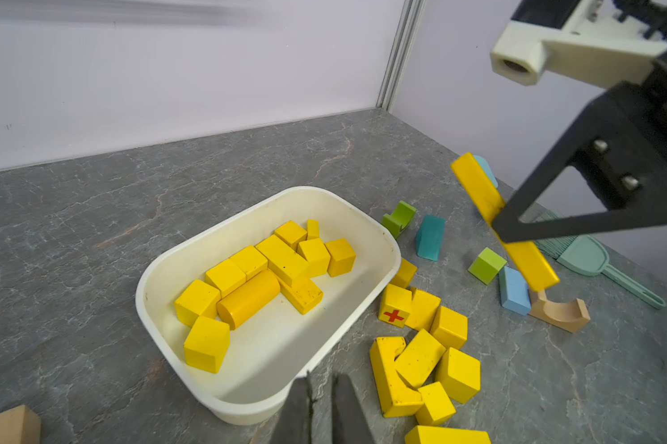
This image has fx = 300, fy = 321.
* **the blue block seen at (512, 283) left-right relation to gripper:** right
* **gripper-closest of the green block seen at (485, 268) and the yellow cylinder seen at (247, 300):** the yellow cylinder
* **fingers to the blue block seen at (512, 283) forward along the tool axis:** 25.6 cm
* **the yellow cube seen at (199, 298) approach depth from fingertips:** 16.2 cm
